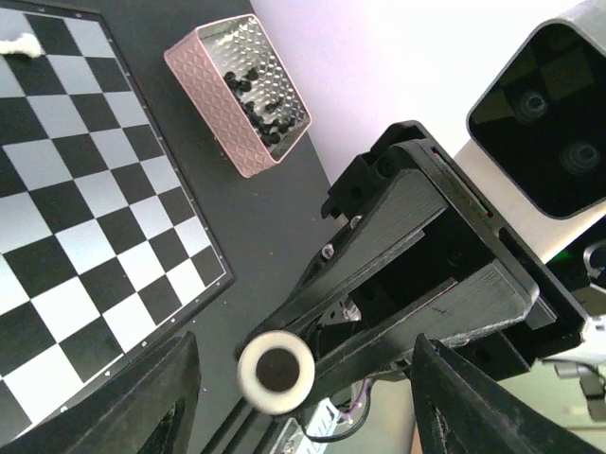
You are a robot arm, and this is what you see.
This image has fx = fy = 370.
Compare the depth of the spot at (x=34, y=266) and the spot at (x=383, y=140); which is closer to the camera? spot at (x=383, y=140)
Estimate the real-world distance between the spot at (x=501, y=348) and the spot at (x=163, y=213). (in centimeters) 27.9
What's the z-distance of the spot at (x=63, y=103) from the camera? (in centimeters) 27.5
